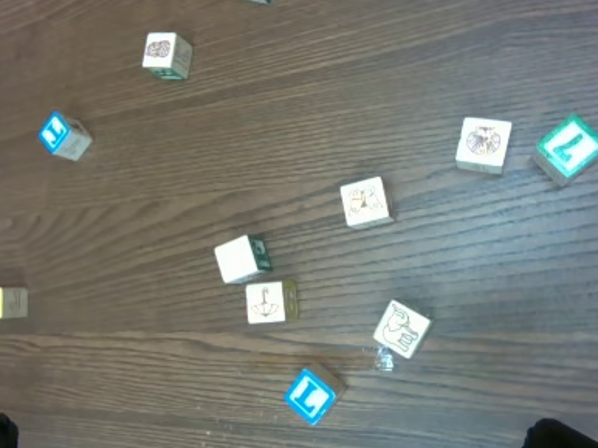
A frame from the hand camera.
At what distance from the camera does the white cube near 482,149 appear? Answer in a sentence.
From the viewpoint of this photo, the white cube near 482,149 is 32.8 centimeters away.
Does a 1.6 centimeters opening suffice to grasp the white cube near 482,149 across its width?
no
